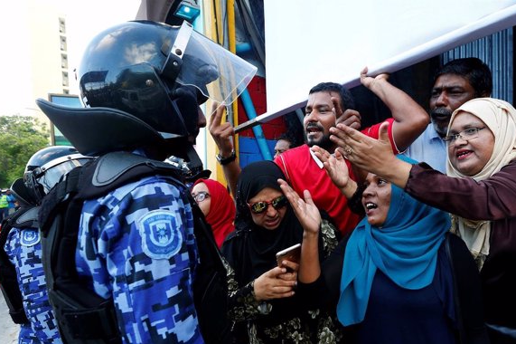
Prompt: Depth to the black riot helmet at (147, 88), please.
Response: approx. 0.903m

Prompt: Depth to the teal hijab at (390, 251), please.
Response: approx. 1.090m

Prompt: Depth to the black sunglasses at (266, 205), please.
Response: approx. 1.297m

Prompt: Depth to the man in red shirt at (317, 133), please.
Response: approx. 1.596m

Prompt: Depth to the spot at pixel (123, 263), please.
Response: approx. 0.765m

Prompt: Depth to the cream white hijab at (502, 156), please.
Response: approx. 1.030m

